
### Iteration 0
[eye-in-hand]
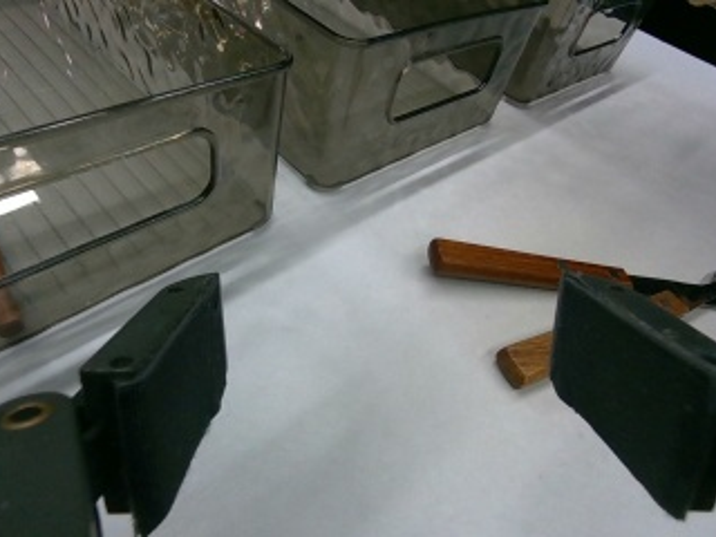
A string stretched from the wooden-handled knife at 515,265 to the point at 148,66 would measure 8.1 in.

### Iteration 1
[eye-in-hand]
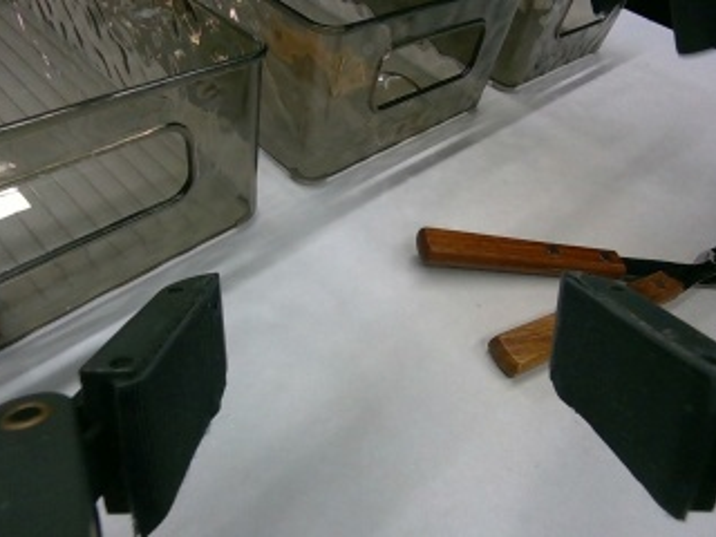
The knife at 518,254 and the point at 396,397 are 3.4 in apart.
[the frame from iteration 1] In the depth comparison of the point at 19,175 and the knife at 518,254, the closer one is the point at 19,175.

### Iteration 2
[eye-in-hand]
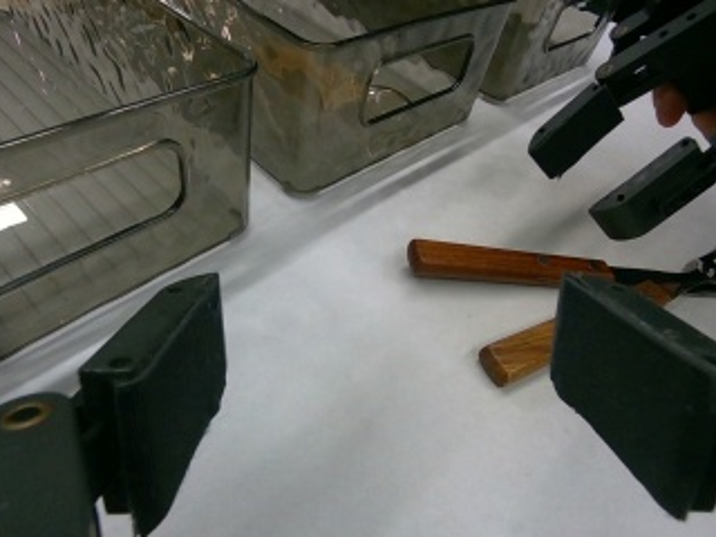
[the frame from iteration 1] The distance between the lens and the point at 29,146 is 4.7 in.
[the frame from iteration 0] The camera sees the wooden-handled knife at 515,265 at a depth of 8.5 in.

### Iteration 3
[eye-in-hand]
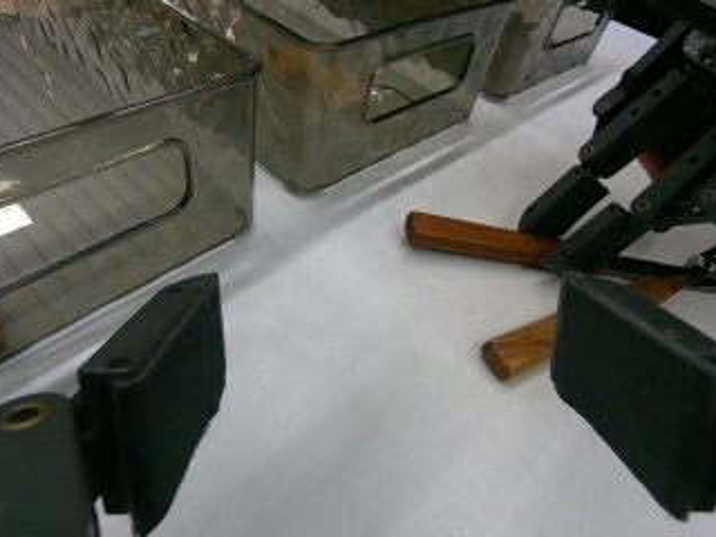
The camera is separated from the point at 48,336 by 6.6 in.
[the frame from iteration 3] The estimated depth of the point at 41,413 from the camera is 2.5 in.
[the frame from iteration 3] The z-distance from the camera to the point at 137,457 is 2.7 in.
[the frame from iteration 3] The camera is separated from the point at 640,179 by 12.0 in.
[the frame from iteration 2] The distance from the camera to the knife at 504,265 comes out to 8.5 in.
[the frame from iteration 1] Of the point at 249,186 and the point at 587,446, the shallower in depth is the point at 587,446.
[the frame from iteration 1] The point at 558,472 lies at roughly 6.4 in from the camera.
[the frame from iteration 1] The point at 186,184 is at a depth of 6.6 in.
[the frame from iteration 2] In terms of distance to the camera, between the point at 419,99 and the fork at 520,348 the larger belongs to the point at 419,99.
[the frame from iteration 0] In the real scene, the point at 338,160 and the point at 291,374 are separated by 4.1 in, point to point.
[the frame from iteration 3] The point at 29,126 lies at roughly 9.6 in from the camera.
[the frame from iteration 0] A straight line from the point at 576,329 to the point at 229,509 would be 4.3 in long.
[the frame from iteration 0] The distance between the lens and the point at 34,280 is 5.8 in.
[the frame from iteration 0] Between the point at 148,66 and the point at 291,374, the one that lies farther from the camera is the point at 148,66.
